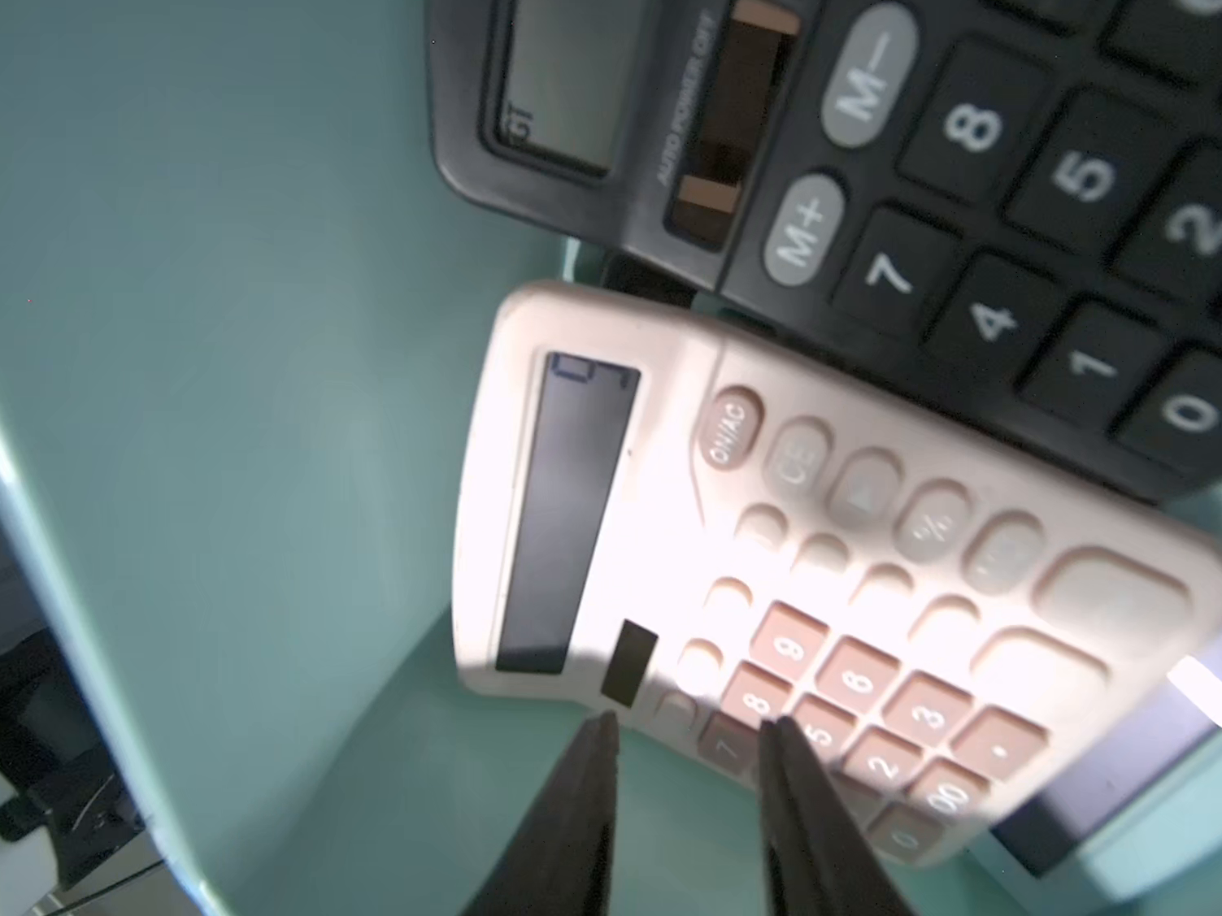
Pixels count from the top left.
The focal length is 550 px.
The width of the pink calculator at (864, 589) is 14.2 centimeters.
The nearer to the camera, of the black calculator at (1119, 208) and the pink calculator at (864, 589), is the black calculator.
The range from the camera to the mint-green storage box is 7.7 centimeters.
